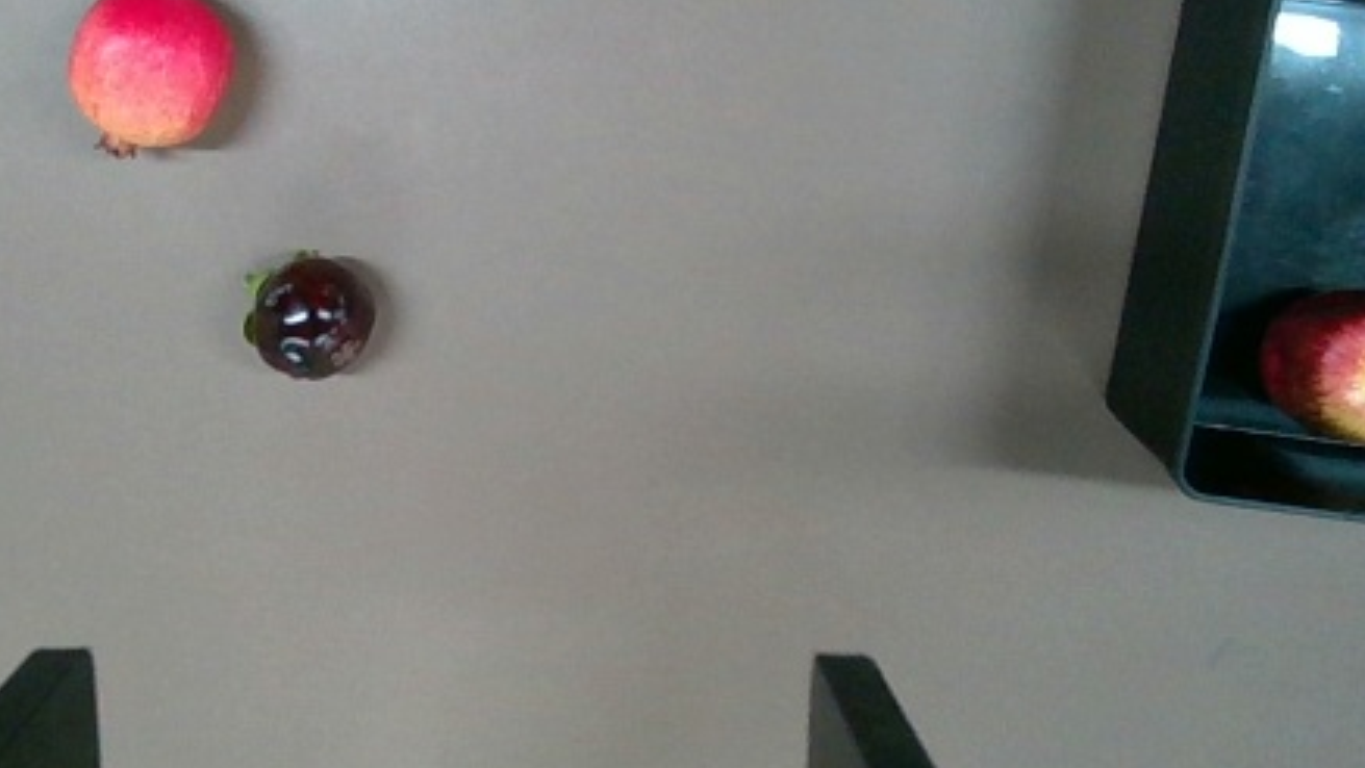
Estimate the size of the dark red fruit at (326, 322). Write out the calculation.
True size ≈ 5.7 cm
Edge pixels: (255, 299), (368, 336)
Size in the image = sqrt((368 - 255)^2 + (336 - 299)^2) = 119 px
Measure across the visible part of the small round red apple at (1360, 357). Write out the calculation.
True size ≈ 6.9 cm
Edge pixels: (1360, 288), (1360, 441)
Size in the image = 441 - 288 = 153 px
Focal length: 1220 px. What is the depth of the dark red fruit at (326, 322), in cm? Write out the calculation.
Distance from the camera = focal length * true size / size in the image = 1220 * 5.7 / 119 = 58.4 cm
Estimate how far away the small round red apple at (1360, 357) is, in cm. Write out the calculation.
Distance from the camera = focal length * true size / size in the image = 1220 * 6.9 / 153 = 55.0 cm
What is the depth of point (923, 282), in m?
0.61
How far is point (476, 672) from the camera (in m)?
0.66
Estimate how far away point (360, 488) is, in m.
0.65
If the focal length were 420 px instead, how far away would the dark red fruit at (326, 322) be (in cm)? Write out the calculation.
Distance from the camera = focal length * true size / size in the image = 420 * 5.7 / 119 = 20.1 cm
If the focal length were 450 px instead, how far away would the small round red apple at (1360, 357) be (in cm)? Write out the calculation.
Distance from the camera = focal length * true size / size in the image = 450 * 6.9 / 153 = 20.3 cm
